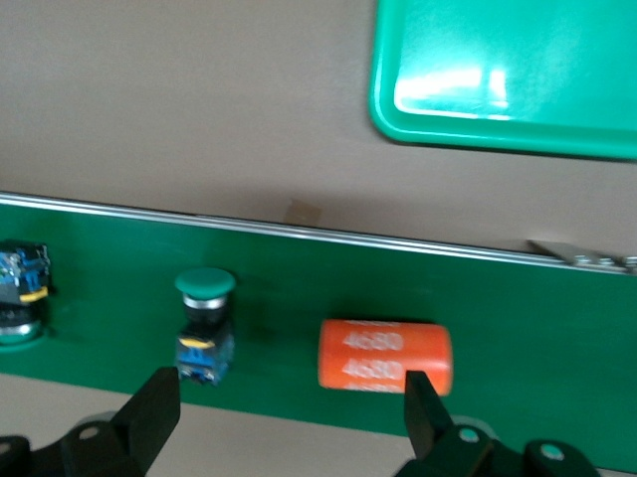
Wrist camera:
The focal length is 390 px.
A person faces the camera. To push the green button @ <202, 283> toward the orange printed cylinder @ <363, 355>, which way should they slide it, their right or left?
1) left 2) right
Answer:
1
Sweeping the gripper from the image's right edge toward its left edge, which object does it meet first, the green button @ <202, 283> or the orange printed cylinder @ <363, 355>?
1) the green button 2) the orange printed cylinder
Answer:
2
